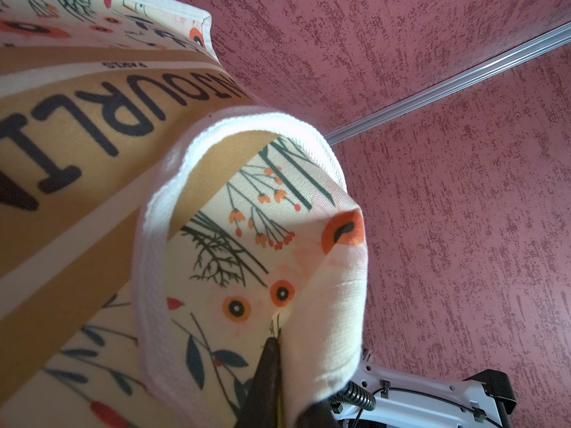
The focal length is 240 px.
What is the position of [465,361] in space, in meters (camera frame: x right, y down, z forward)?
(0.539, 0.415, 0.722)

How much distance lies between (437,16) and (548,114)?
0.445 meters

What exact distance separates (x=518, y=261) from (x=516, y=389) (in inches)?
12.98

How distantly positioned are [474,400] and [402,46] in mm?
614

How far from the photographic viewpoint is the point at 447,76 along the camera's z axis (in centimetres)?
70.5

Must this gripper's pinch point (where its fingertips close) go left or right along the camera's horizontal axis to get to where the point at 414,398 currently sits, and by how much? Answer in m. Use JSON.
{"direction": "right", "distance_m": 0.147}

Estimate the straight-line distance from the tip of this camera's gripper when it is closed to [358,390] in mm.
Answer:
235

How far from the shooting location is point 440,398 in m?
0.279

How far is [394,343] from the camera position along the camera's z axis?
817mm

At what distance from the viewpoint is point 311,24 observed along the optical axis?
434 millimetres

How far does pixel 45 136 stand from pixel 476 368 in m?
1.007

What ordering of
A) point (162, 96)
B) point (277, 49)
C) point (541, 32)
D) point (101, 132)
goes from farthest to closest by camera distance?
point (541, 32) > point (277, 49) > point (162, 96) > point (101, 132)

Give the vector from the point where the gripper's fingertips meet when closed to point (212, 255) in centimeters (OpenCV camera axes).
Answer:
(-3.4, -3.2, 1.6)

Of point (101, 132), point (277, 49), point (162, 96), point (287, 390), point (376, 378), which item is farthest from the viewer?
point (277, 49)

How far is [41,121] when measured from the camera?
0.277 feet

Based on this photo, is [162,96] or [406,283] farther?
[406,283]

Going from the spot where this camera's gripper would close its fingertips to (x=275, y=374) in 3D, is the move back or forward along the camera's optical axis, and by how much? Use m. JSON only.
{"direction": "back", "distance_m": 0.020}

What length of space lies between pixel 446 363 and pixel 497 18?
0.862 meters

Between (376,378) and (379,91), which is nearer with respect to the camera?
(376,378)

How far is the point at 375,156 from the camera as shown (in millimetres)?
856

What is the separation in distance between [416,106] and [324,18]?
0.508 meters

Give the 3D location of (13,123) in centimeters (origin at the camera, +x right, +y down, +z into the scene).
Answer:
(-9.1, -2.8, 8.0)

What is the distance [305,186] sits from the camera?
12.2 cm

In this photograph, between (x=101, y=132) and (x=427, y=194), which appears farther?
(x=427, y=194)

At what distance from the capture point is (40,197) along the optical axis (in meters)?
0.082

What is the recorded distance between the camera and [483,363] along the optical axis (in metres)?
0.702

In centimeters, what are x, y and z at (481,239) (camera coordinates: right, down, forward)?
(57.7, 6.9, 70.7)
